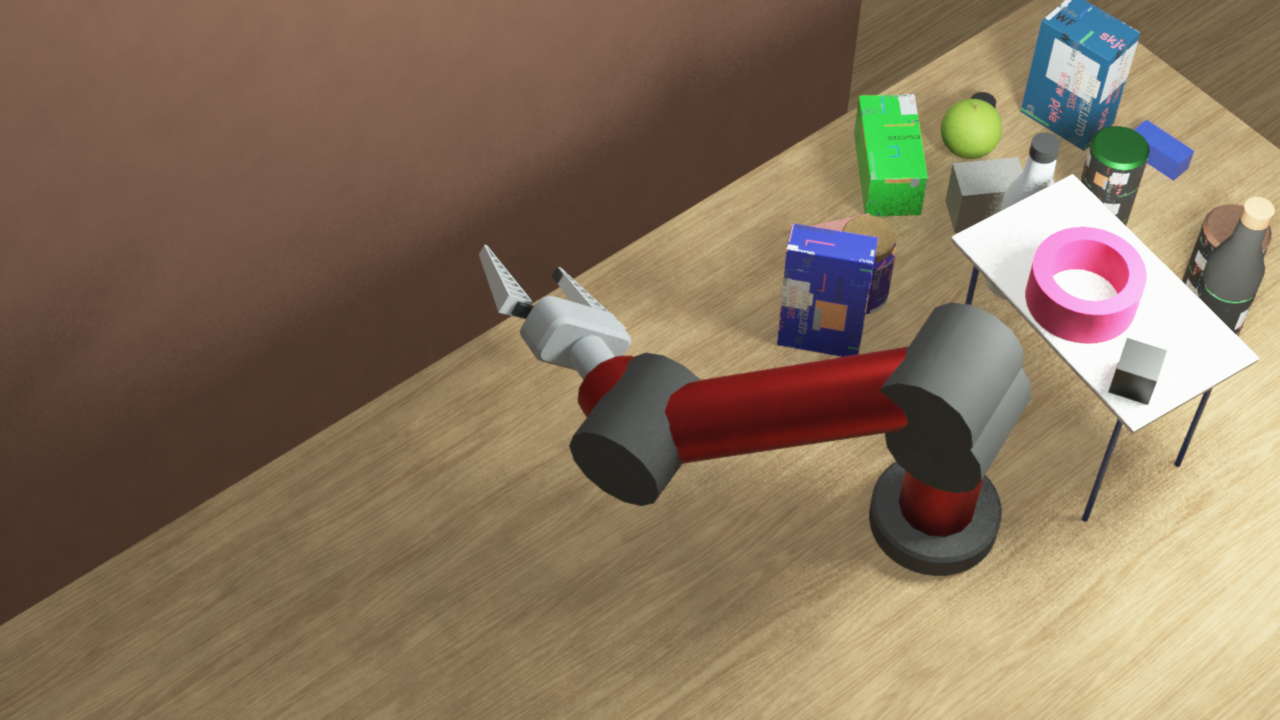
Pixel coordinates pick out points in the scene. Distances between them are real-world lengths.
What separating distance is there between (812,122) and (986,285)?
908mm

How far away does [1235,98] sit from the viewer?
3.269 meters

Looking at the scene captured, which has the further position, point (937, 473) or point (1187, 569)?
point (1187, 569)

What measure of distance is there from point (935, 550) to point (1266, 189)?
681mm

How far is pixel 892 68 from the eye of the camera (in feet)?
10.856

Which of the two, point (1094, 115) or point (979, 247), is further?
point (1094, 115)

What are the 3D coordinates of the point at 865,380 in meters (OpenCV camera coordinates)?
(0.211, 0.019, 1.805)

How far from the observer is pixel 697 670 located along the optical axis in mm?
1914

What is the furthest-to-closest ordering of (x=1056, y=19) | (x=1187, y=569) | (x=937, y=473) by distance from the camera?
(x=1056, y=19) > (x=1187, y=569) > (x=937, y=473)

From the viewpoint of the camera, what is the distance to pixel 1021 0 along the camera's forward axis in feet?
11.181

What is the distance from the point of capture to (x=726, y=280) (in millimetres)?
2205

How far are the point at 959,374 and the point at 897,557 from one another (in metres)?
0.279

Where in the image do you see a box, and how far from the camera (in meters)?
[1079,71], 2.243 meters

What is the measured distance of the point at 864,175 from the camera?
2255 mm

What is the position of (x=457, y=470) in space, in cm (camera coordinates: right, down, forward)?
(-19.4, 11.8, 205.2)

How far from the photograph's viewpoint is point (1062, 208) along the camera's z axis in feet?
6.521

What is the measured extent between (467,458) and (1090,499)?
65.4 cm

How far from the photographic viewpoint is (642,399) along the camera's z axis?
1.848 m
